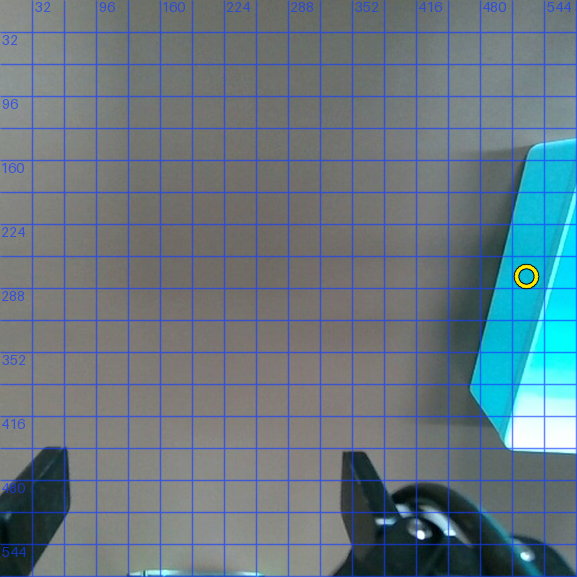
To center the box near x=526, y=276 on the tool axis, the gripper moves 310 mm right and 37 mm up.
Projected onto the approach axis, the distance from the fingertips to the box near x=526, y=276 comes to 318 mm.
